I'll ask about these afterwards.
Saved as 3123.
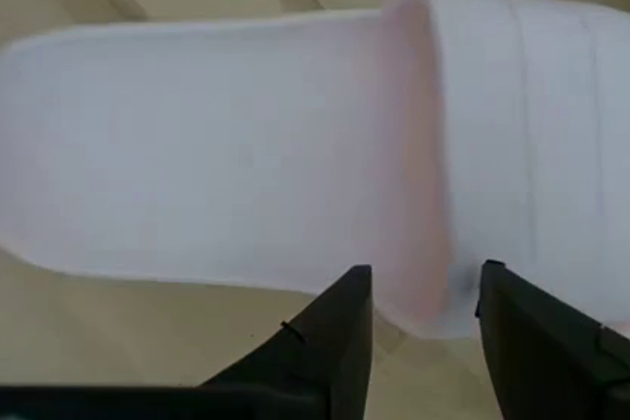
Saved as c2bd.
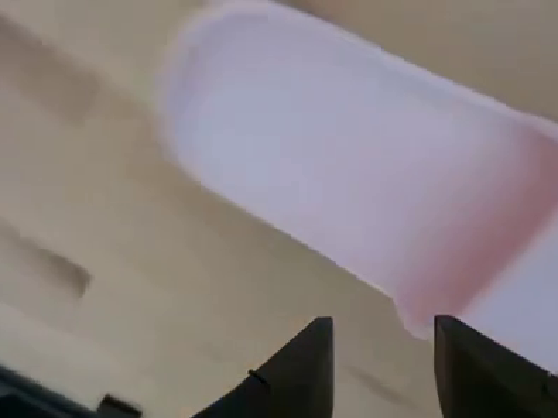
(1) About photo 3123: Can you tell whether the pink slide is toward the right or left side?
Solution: right
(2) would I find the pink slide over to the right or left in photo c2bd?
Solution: right
